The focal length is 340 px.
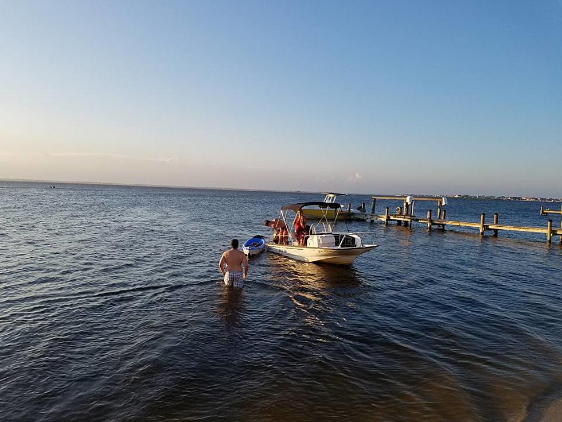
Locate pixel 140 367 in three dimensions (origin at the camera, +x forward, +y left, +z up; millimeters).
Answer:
(7641, 3138, -3477)

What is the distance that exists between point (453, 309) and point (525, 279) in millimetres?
7933

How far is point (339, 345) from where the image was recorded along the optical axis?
9.12m

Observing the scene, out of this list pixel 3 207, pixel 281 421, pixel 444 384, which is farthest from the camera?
pixel 3 207

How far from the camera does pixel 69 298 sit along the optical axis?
12008 millimetres

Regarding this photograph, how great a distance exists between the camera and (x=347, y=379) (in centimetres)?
745

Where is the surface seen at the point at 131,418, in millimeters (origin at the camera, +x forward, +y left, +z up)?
(6000, 2625, -3634)

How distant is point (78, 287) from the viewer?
1336cm

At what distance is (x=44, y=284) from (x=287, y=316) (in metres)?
9.82

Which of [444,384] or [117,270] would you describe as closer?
[444,384]

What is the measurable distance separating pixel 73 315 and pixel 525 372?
40.0ft

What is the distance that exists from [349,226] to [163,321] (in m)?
35.0

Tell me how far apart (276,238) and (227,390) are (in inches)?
616

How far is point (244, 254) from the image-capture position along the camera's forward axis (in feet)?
42.9

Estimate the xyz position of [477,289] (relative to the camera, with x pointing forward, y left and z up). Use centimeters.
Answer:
(1530, -879, -348)

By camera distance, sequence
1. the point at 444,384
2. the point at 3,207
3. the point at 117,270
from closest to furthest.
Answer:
the point at 444,384 < the point at 117,270 < the point at 3,207

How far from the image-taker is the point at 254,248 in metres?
21.2

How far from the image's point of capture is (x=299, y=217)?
68.5 feet

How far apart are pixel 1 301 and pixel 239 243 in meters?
16.3

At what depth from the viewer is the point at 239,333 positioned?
9.62 meters

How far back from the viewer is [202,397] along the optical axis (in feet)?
21.9

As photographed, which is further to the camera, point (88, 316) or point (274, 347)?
point (88, 316)

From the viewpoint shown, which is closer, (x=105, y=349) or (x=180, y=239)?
(x=105, y=349)
